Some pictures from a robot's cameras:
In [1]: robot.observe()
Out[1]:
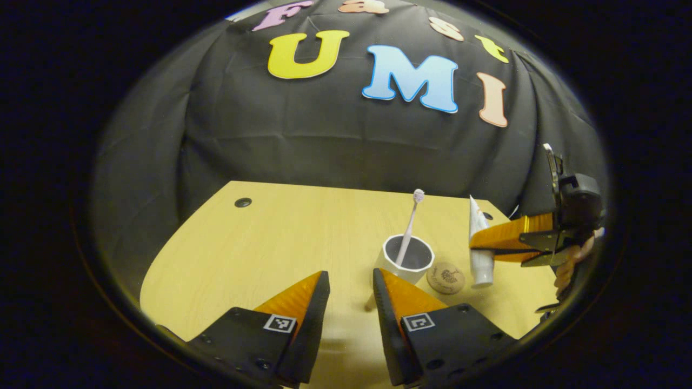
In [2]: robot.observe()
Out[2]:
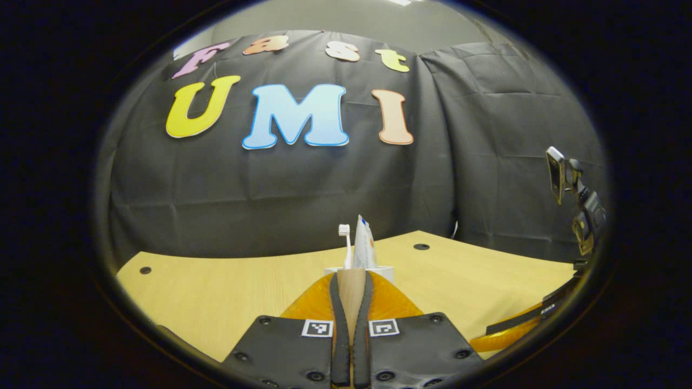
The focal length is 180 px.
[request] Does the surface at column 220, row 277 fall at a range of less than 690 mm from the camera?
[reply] yes
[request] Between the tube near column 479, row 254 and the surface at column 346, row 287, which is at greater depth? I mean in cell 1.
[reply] surface at column 346, row 287
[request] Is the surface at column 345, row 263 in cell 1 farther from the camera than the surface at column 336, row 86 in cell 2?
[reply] no
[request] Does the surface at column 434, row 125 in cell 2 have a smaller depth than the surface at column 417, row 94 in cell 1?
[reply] no
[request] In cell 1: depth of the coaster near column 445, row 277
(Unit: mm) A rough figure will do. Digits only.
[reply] 303
